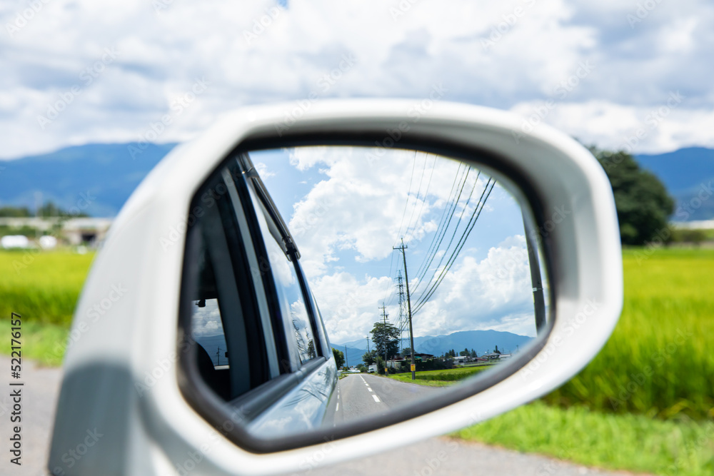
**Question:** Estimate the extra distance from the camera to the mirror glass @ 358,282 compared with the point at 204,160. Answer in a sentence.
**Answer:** The mirror glass @ 358,282 is 2.4 in farther back.

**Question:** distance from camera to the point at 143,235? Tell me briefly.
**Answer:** About 13.6 in.

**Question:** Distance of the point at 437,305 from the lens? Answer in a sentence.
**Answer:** It's about 17.2 in away.

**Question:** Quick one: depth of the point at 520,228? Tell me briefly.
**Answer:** About 19.5 in from the camera.

